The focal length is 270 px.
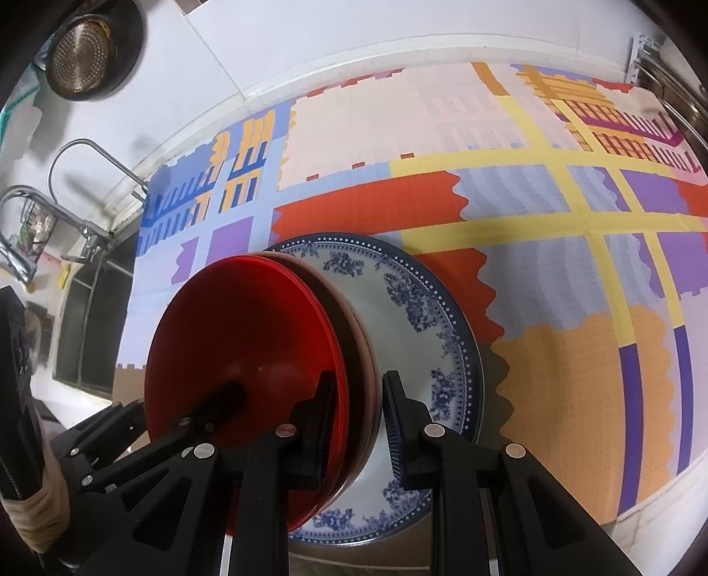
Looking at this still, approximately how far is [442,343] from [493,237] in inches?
3.69

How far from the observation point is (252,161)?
11.46 inches

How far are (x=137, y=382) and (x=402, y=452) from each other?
0.325 metres

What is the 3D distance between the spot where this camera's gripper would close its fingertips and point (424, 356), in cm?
4.0

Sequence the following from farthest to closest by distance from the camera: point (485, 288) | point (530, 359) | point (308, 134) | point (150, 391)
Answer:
point (308, 134)
point (485, 288)
point (530, 359)
point (150, 391)

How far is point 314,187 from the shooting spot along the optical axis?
0.241 metres

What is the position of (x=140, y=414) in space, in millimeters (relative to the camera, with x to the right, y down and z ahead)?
(-128, 65, 113)

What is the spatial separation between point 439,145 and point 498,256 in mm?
127

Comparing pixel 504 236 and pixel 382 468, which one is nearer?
pixel 382 468

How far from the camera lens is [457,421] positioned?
0.126 m

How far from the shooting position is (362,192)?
22.2cm

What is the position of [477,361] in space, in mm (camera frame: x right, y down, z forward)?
(63, 30, 132)

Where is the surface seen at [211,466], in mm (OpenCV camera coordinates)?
(-42, 46, 59)

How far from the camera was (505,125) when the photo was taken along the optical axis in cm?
20.7

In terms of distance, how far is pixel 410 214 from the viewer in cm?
20.1

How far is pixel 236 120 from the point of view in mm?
330

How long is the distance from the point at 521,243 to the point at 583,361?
0.096m

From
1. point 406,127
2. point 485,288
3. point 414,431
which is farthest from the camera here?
point 406,127

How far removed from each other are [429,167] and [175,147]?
1.448ft

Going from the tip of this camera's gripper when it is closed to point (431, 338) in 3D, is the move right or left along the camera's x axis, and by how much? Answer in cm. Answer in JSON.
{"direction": "right", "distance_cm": 3.9}

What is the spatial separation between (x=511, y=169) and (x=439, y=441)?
0.226 m

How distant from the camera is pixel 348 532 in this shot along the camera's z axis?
0.118 metres

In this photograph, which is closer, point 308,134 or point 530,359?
point 530,359

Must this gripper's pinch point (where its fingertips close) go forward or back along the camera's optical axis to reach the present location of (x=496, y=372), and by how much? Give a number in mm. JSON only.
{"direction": "forward", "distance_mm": 20}

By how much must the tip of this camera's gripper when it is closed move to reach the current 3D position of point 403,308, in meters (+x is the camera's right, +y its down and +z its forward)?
(0.025, -0.035, 0.029)

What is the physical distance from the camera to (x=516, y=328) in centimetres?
15.4

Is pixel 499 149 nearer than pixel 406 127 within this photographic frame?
Yes
